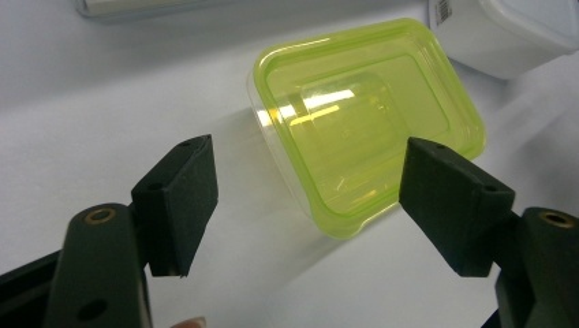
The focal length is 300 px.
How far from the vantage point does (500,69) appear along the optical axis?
292 millimetres

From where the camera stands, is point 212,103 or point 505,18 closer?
point 212,103

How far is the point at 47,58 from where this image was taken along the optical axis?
0.555 ft

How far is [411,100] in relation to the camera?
20.8cm

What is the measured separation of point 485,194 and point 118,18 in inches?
8.77

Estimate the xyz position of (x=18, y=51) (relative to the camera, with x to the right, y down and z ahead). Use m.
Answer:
(-0.152, -0.063, 0.165)

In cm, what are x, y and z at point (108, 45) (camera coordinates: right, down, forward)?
(-11.3, -7.4, 18.3)

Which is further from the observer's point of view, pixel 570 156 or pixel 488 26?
pixel 570 156

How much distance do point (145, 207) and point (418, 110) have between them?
0.632 feet

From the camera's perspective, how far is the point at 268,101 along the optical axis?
6.10 inches

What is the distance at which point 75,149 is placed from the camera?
0.162 meters

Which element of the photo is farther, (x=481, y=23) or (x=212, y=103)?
(x=481, y=23)

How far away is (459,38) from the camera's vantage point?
27.1cm

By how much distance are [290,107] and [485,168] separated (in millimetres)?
211

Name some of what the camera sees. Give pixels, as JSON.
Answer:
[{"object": "yellow-green container", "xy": [362, 130]}]

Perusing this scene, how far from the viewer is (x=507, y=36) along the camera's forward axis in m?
0.250

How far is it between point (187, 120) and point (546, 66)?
1.410 feet

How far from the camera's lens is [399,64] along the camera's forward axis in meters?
0.209
